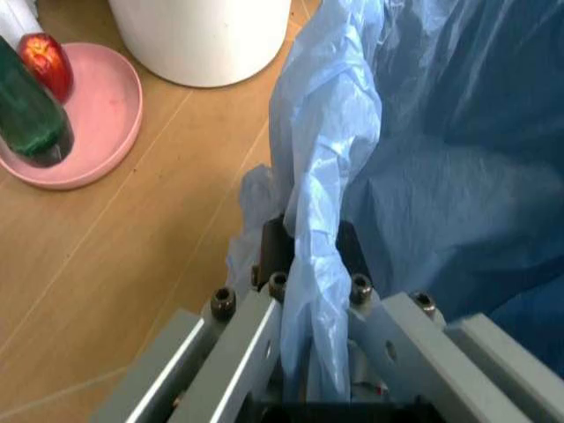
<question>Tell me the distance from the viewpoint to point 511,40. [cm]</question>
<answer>~16.0 centimeters</answer>
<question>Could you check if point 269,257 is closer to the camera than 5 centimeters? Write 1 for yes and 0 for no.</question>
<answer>0</answer>
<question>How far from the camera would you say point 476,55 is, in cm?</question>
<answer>~17.1 centimeters</answer>
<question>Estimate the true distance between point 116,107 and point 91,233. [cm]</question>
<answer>~16.9 centimeters</answer>
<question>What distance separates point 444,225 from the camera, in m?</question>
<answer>~0.221 meters</answer>
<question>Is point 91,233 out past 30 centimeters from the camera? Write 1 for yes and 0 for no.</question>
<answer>1</answer>
